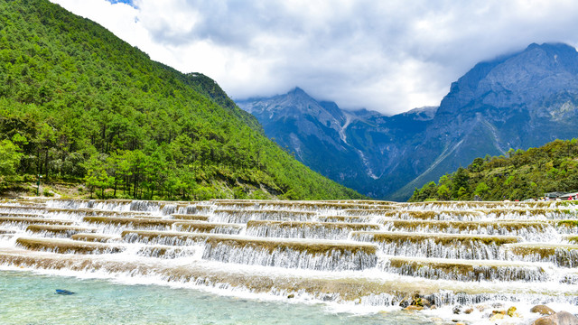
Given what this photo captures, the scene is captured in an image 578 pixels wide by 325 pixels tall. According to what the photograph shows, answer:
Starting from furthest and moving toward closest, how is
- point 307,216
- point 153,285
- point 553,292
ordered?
point 307,216
point 153,285
point 553,292

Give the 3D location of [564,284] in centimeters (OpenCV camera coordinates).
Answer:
(1393, 620, 1617)

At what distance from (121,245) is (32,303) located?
11054 millimetres

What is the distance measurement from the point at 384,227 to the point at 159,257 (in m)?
18.8

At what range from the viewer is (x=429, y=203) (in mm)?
44625

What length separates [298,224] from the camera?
28.3 metres

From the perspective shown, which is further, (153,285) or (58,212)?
(58,212)

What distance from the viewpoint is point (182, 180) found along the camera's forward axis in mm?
76688

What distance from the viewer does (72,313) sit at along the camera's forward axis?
1387cm

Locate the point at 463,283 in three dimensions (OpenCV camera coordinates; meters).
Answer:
(9.44, 6.52, 17.25)

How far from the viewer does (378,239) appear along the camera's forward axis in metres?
23.5

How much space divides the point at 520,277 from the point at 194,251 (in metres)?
20.9

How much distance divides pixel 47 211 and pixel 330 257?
122ft

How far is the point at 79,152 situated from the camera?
227ft

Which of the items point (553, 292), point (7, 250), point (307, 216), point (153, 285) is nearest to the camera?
point (553, 292)

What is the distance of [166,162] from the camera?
79.3 meters

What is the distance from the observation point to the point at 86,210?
39.2 meters

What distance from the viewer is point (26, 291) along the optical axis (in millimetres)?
16953

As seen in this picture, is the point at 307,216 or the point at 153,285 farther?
the point at 307,216

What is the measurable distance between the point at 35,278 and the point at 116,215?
60.0 ft

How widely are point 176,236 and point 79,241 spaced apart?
27.9ft

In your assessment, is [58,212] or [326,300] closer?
[326,300]

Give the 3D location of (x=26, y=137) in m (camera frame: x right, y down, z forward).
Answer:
(-51.01, -4.83, 62.06)
